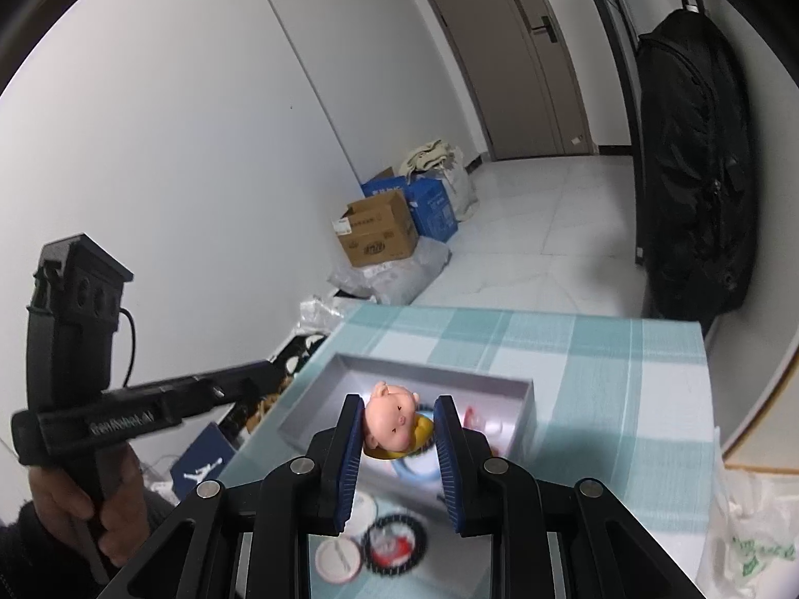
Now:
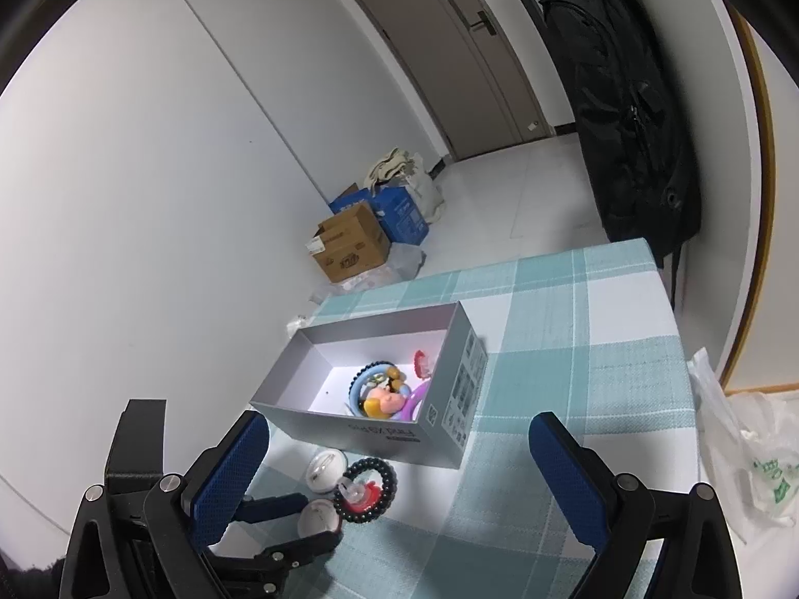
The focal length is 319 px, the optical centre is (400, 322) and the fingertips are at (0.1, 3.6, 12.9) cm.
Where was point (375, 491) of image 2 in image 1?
[406, 547]
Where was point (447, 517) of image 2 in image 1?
[479, 583]
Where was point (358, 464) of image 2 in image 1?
[391, 516]
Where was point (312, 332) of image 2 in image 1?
[351, 360]
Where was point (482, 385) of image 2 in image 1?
[529, 454]
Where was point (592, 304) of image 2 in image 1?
[644, 389]
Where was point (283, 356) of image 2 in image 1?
[316, 383]
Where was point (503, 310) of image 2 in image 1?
[557, 373]
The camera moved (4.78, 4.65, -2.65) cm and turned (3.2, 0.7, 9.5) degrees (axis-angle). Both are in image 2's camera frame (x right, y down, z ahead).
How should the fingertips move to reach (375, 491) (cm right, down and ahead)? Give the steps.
In image 1: (406, 547)
Lens distortion: too large to triangulate
Estimated depth ≈ 20.0 cm
Right of the camera ≈ -1.8 cm
Down from the camera ≈ 11.8 cm
From the fingertips = (right, down, depth) − fingertips = (-1.8, 11.8, 20.0) − (0.1, 3.6, 12.9) = (-1.9, 8.2, 7.1) cm
If I closed now, would that point be between the fingertips? no
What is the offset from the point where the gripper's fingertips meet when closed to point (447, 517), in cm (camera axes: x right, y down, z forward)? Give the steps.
In image 1: (479, 583)
Lens distortion: too large to triangulate
Estimated depth ≈ 16.5 cm
Right of the camera ≈ 2.8 cm
Down from the camera ≈ 11.8 cm
From the fingertips = (right, down, depth) − fingertips = (2.8, 11.8, 16.5) − (0.1, 3.6, 12.9) = (2.7, 8.2, 3.6) cm
If I closed now, would that point be between the fingertips? no
